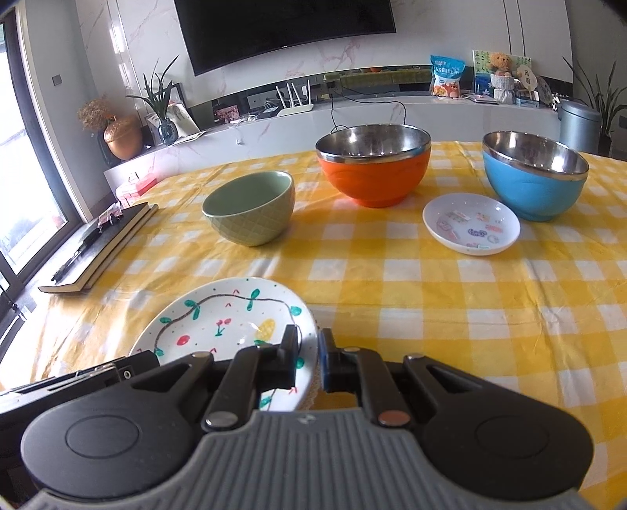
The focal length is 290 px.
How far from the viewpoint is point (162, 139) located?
1.675 metres

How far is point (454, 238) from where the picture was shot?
24.2 cm

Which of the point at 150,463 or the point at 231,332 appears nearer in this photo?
the point at 150,463

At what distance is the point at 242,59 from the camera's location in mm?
1353

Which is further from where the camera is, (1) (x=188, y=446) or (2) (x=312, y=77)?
(2) (x=312, y=77)

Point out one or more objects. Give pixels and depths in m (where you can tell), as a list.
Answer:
- small white saucer (472, 224): 0.252 m
- grey bin (578, 124)
- pen (68, 265): 0.337 m
- green ceramic bowl (251, 208)
- blue steel-lined bowl (535, 175): 0.192 m
- orange steel-lined bowl (374, 165): 0.253 m

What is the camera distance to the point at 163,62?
4.746ft

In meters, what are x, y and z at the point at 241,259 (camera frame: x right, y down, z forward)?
(-0.067, -0.005, 0.289)

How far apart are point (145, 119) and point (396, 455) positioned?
238.6 cm

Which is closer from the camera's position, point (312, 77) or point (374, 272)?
point (374, 272)

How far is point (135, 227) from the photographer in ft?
1.338

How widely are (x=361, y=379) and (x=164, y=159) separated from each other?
2.038 m

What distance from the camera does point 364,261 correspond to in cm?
24.9

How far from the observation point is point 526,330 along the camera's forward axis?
15.8 cm

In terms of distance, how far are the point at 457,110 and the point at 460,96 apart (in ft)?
0.644

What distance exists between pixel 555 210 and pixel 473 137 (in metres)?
1.336

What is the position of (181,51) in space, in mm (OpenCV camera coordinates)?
(-826, -1377, 1397)

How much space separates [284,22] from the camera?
3.846ft
